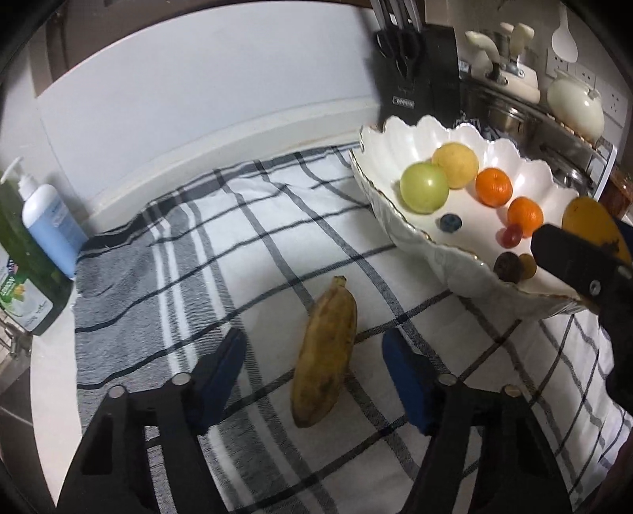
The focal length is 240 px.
<question>Give me the depth of the spot at pixel (x=369, y=441). Report lengths in inches.</question>
<answer>4.4 inches.</answer>
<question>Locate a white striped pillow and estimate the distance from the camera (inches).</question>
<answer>Not found.</answer>
<question>How far does the banana seen at (x=325, y=351) lie from the point of view of this shot? Report lengths in inches.</question>
<answer>5.0 inches.</answer>
<question>Where in the image do you see a checked cloth, and how far from the camera (in inches)?</question>
<answer>(x=190, y=245), 8.8 inches</answer>
<question>how far away is the spot at pixel (x=199, y=205) from the camera in this shot
Report lengths in inches.</question>
<answer>10.2 inches.</answer>
